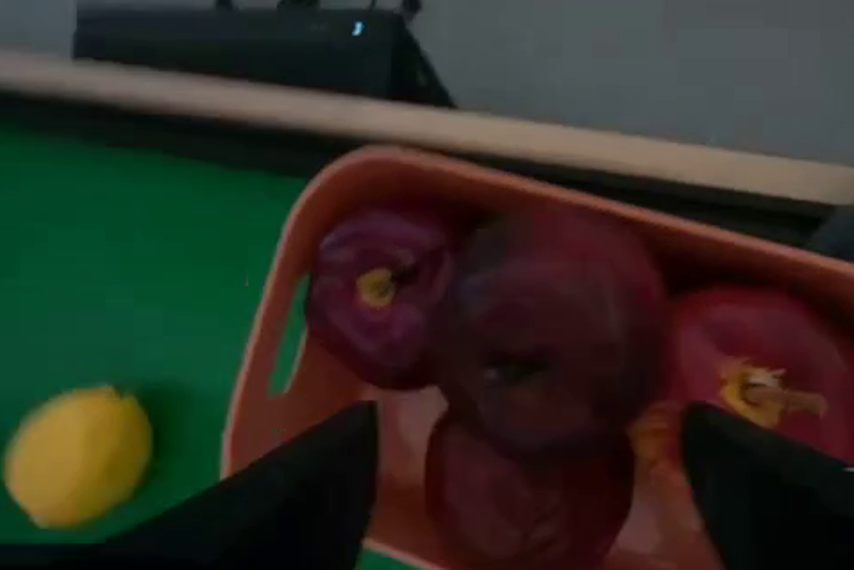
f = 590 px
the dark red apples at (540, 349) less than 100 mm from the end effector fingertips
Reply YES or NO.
YES
